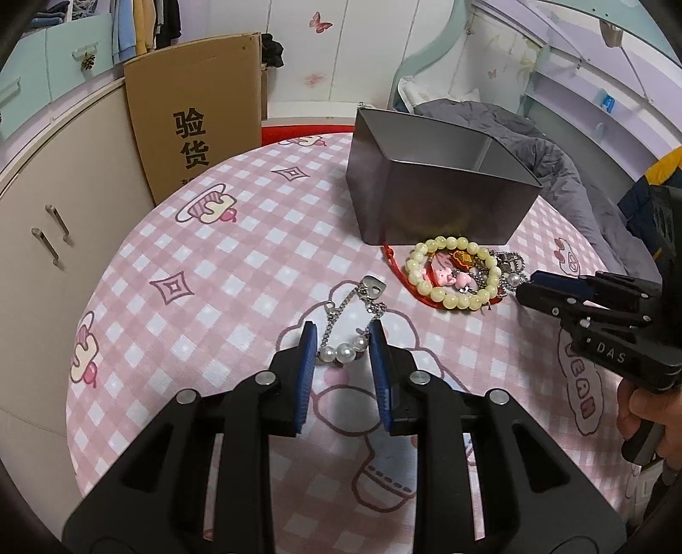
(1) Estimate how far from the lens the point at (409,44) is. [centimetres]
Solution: 110.5 centimeters
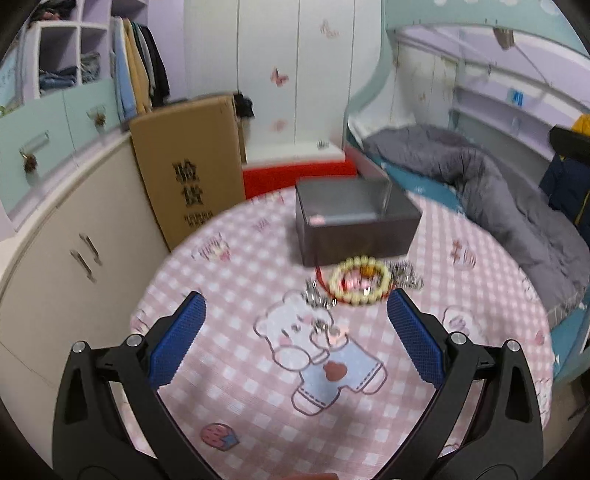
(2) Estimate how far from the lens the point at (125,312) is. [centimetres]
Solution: 58.4 centimeters
